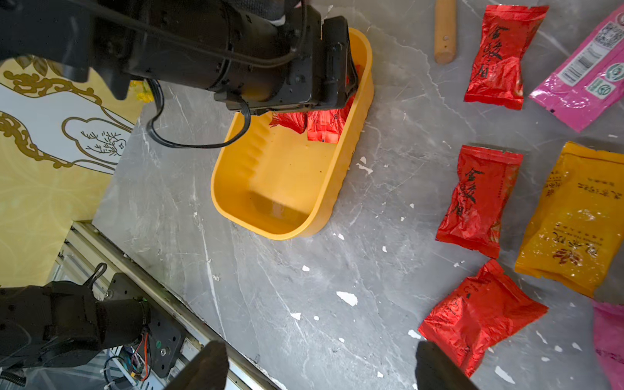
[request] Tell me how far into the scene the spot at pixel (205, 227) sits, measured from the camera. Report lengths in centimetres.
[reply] 41.4
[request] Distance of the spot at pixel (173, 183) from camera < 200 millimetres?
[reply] no
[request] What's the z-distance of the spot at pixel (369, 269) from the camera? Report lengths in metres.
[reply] 0.297
